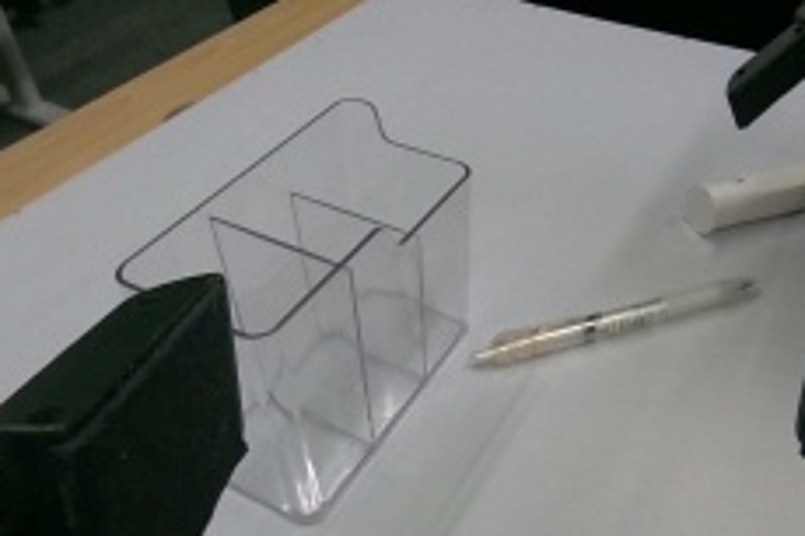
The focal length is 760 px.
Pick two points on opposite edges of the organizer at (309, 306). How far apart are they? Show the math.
Physical span ≈ 11.4 cm
Opposite edges: (235, 178), (410, 406)
Span in pixels = √((410 - 235)² + (406 - 178)²) = 287 px
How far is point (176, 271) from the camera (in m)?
0.252
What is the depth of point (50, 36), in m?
2.114
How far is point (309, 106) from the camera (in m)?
0.507
